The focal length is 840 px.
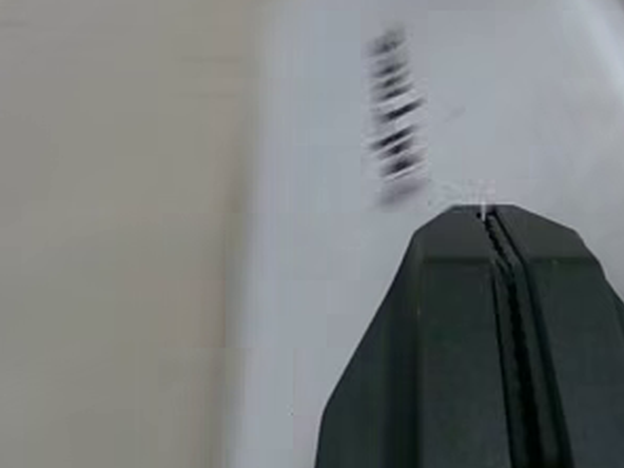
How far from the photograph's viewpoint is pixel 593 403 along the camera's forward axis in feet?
0.203

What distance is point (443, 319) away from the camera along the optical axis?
2.66 inches

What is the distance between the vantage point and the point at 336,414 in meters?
0.068

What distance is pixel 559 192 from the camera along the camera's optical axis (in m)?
0.114

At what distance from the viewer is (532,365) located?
0.214 feet

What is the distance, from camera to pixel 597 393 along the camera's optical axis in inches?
2.47

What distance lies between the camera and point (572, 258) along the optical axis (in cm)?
7.5

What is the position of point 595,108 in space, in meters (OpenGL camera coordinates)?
(0.042, 0.019, -0.120)

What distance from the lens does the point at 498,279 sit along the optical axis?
2.91 inches

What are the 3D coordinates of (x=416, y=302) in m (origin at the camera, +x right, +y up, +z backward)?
(0.009, -0.006, -0.069)

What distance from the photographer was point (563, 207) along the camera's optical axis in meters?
0.112
